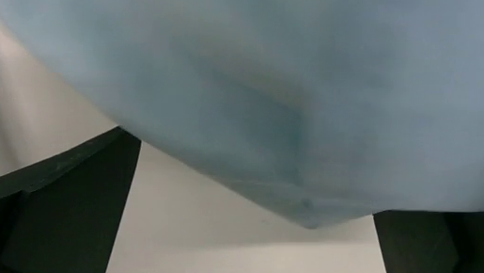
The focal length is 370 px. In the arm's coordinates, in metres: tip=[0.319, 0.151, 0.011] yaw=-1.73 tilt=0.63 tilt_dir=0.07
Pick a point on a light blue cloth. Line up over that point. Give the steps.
Light blue cloth: at (330, 33)
Spot straight below the gripper: (252, 122)
Error right in the image ≈ 0.032 m
Error up in the image ≈ 0.039 m
Image right, in the arm's axes = (cos(yaw), sin(yaw)) = (cos(-1.73), sin(-1.73)) = (-0.159, -0.987)
Image up, in the arm's axes = (-sin(yaw), cos(yaw)) = (0.987, -0.159)
Move = error right * image right + error up * image up = 0.032 * (-0.159, -0.987) + 0.039 * (0.987, -0.159) = (0.033, -0.038) m
Goal = tip + move = (0.319, 0.151) + (0.033, -0.038) = (0.352, 0.113) m
Distance to move = sqrt(0.033^2 + (-0.038)^2) = 0.050 m
Lined up to begin with (within 0.02 m)? 0.050 >= 0.02, so no
